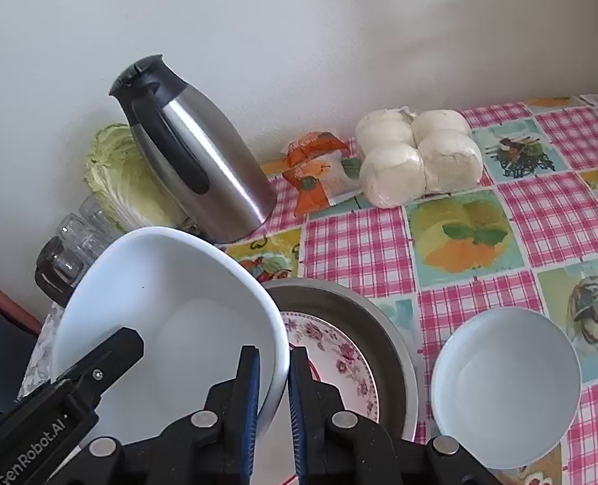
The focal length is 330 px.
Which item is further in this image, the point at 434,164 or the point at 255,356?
the point at 434,164

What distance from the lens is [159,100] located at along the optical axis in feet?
1.081

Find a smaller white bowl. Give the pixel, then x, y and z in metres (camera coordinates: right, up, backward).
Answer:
(505, 390), at (0.158, -0.105, -0.195)

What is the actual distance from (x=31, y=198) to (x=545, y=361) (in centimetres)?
104.6

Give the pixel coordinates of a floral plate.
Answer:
(338, 368)

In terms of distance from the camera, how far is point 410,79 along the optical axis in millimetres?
465

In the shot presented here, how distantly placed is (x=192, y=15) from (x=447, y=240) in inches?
18.50

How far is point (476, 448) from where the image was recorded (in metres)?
0.173

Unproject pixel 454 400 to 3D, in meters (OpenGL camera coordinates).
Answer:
(0.116, -0.112, -0.202)

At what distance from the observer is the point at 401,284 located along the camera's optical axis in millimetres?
318

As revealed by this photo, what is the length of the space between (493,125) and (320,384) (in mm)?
477

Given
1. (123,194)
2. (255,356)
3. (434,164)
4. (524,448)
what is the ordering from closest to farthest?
(255,356) → (524,448) → (434,164) → (123,194)

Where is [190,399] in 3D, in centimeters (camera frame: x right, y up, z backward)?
(-5.4, -7.9, -14.7)

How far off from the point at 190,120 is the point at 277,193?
0.189 metres

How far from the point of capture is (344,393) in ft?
0.792

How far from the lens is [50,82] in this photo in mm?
452

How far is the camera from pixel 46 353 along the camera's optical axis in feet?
1.638

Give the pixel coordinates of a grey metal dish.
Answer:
[376, 320]

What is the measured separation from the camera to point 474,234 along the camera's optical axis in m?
0.315

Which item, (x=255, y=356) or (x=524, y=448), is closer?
(x=255, y=356)
